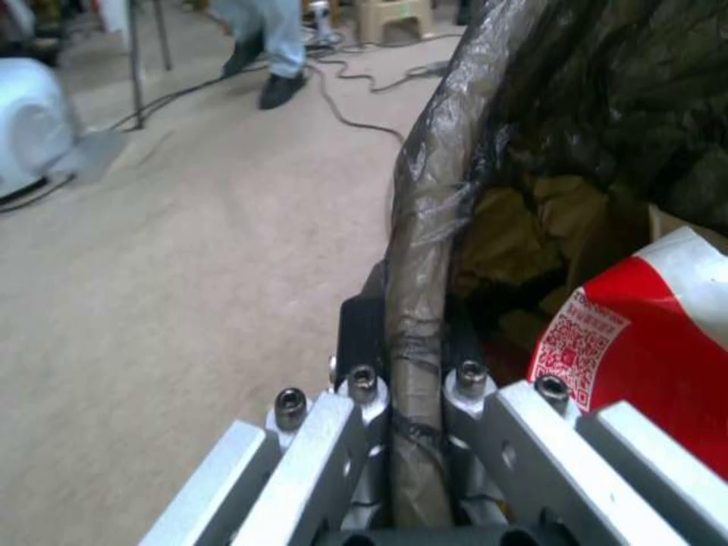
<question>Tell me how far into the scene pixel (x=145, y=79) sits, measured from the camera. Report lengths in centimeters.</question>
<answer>Approx. 178 cm.</answer>
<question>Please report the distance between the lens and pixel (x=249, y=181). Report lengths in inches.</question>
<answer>Approx. 42 in.</answer>
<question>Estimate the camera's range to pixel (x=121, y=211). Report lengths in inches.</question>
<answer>Approx. 40 in.</answer>
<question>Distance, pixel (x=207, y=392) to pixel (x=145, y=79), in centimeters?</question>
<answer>Approx. 166 cm.</answer>
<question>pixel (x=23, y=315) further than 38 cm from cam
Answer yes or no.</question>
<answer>Yes.</answer>
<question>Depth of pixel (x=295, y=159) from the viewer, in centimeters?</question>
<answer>Approx. 113 cm.</answer>
